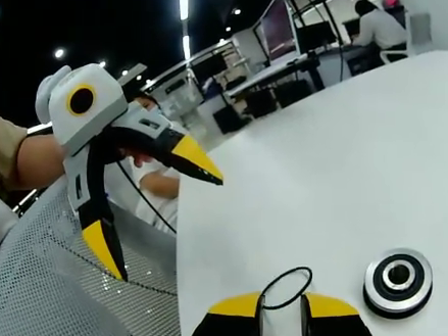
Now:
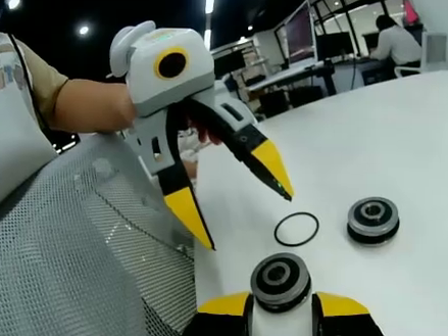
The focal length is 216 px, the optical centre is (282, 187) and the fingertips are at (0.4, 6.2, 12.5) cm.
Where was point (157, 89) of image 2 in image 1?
[76, 126]
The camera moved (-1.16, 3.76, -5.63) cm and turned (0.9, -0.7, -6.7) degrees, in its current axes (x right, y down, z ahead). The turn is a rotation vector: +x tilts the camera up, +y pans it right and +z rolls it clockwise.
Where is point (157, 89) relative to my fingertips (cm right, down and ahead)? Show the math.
In image 1: (76, 126)
Lens distortion: too large to triangulate
Estimated depth ≈ 13.4 cm
Right of the camera ≈ -9.6 cm
Down from the camera ≈ -7.6 cm
From the fingertips = (right, down, depth) - fingertips = (-9.6, -7.6, 13.4) - (0.4, 6.2, 12.5) = (-10.0, -13.8, 0.9) cm
Would closing now pinch that exact spot? no
